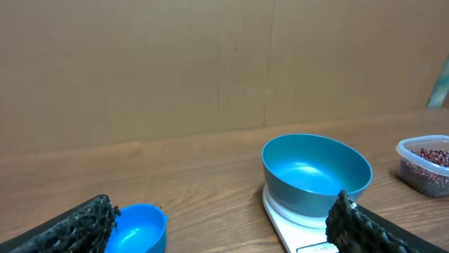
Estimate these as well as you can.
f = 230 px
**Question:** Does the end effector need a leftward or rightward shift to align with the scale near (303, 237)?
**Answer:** Right.

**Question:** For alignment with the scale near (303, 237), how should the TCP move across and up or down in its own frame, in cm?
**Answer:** Right 11.2 cm, down 21.5 cm.

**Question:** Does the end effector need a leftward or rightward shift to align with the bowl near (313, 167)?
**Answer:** Right.

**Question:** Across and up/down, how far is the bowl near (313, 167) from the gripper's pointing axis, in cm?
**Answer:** Right 16.8 cm, down 18.8 cm.

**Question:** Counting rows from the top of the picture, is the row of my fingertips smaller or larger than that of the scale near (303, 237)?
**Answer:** Smaller.

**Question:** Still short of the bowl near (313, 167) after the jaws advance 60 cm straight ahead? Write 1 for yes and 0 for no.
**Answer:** 0

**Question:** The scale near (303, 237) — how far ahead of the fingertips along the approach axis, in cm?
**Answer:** 15.3 cm.

